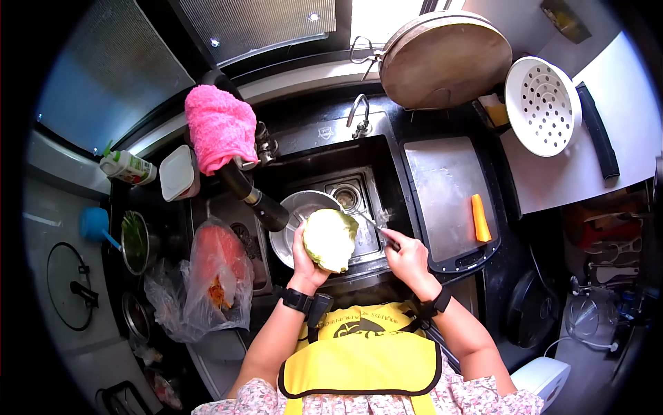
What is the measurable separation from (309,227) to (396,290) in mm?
284

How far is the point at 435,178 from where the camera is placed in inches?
20.82

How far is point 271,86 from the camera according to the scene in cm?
46.8

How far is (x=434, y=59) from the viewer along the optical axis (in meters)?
0.335

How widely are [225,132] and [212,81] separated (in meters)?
0.086

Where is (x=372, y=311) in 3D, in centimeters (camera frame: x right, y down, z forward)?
(5.1, 22.2, 40.1)

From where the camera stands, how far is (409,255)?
0.377 meters

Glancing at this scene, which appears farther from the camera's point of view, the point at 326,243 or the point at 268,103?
the point at 268,103

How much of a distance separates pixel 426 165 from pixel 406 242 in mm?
252

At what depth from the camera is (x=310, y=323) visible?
1.154 feet

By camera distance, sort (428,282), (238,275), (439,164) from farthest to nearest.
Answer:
(439,164) > (238,275) > (428,282)

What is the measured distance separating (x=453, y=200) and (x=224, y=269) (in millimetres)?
597

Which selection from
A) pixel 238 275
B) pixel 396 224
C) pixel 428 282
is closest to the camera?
pixel 428 282

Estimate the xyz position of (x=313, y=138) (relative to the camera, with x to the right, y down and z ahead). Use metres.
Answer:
(-0.093, -0.177, 0.550)

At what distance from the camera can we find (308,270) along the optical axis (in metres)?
0.387

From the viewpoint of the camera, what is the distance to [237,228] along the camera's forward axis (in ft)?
2.027

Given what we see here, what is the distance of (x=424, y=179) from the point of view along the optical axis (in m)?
0.526

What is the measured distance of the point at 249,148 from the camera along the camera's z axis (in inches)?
9.32

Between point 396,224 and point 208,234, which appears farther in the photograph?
point 396,224

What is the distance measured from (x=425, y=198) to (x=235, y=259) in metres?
0.509

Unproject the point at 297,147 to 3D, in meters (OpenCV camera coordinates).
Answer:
(-0.138, -0.155, 0.548)

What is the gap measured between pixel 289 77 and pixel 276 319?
55.9cm
